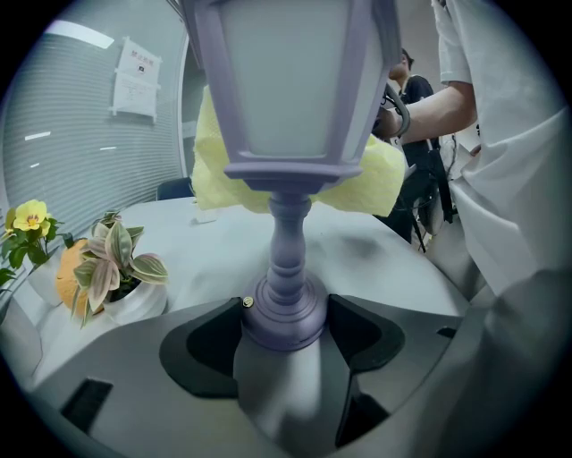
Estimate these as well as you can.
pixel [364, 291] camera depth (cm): 12.4
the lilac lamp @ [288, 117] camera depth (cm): 3.3
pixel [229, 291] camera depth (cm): 12.3
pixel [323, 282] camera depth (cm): 13.7
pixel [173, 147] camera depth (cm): 72.7
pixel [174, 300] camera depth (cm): 10.4
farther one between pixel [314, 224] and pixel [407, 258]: pixel [314, 224]
